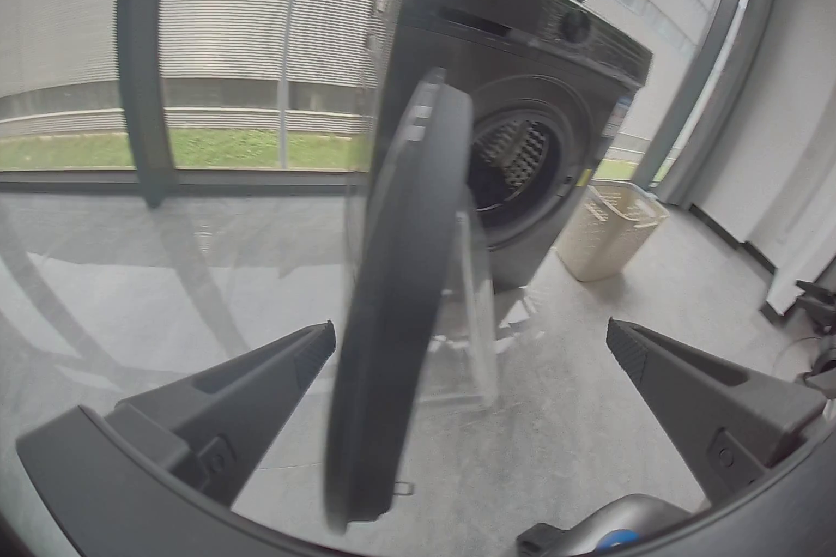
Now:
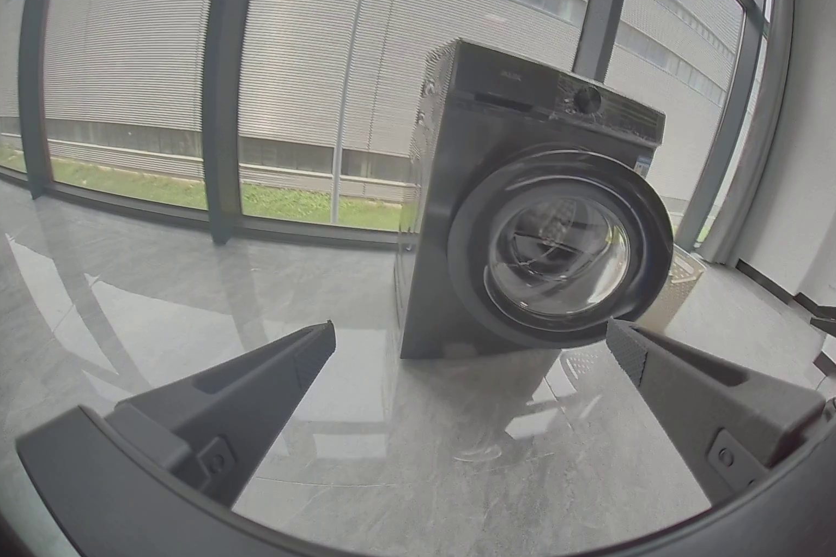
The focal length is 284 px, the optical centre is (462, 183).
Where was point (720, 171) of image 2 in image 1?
[682, 117]
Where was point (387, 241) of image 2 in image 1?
[334, 184]
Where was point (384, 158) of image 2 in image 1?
[333, 89]
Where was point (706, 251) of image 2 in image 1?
[661, 192]
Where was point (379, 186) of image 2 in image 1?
[329, 119]
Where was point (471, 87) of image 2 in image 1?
[434, 0]
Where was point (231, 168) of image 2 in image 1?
[157, 118]
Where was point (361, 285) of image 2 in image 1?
[311, 236]
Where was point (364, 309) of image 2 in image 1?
[314, 263]
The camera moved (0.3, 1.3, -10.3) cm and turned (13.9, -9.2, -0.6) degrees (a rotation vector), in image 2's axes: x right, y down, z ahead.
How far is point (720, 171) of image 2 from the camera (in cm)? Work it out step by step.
Same point in image 1: (682, 117)
Lens distortion: too large to triangulate
Estimated depth: about 167.5 cm
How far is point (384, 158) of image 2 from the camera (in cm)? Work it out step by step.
Same point in image 1: (333, 89)
Lens distortion: too large to triangulate
Estimated depth: about 115.8 cm
